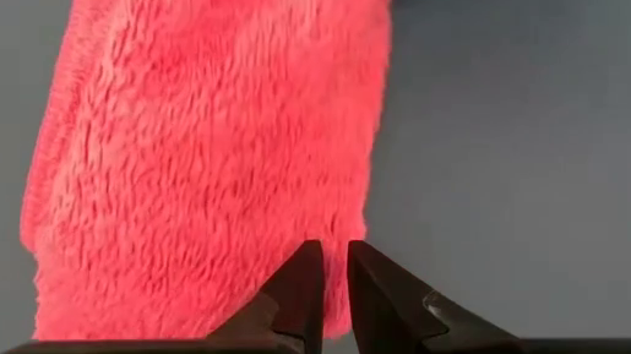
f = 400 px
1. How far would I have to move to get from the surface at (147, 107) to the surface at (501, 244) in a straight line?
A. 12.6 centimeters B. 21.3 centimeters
A.
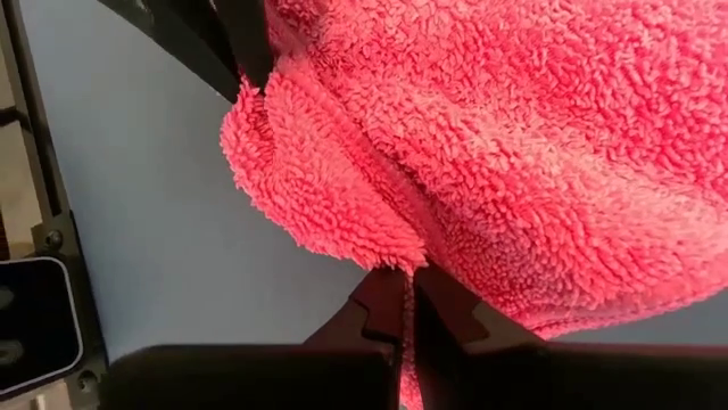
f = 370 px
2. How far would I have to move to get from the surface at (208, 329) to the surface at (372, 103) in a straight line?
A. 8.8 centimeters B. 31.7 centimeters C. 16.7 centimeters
A.
